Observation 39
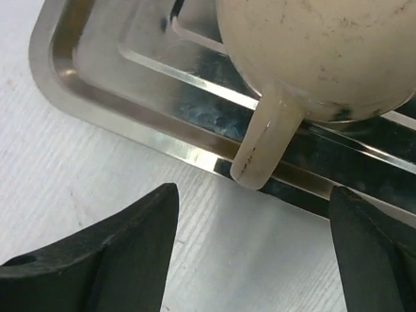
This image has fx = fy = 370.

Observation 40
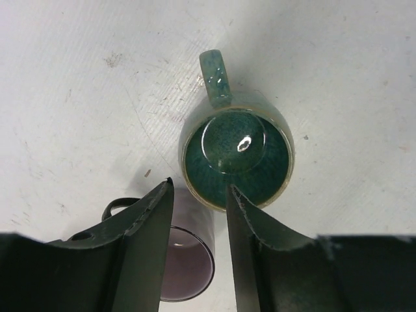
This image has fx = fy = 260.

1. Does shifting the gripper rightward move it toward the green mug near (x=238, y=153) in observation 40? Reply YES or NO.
YES
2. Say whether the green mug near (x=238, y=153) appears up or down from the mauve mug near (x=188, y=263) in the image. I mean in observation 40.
up
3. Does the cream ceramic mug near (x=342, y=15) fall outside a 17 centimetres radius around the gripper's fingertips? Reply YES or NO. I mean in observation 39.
NO
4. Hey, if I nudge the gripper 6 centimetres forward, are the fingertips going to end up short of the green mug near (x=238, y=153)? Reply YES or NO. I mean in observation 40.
YES
